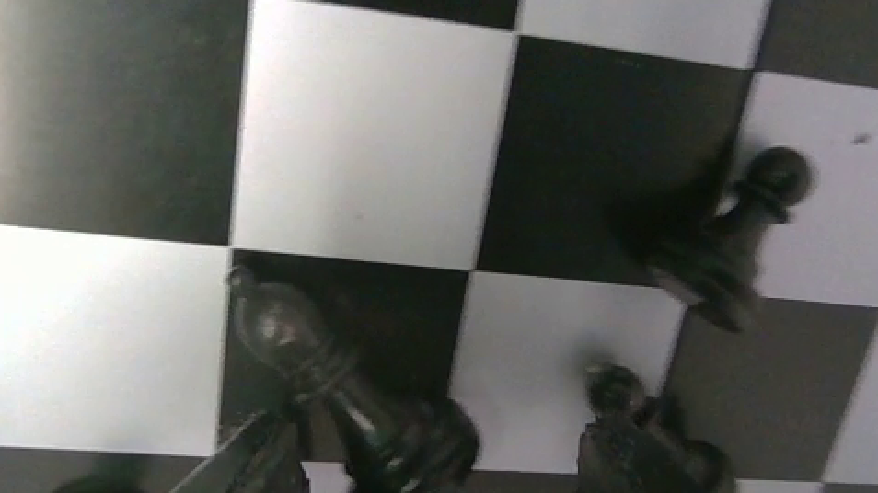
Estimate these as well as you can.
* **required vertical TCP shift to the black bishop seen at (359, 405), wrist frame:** 0.010 m up
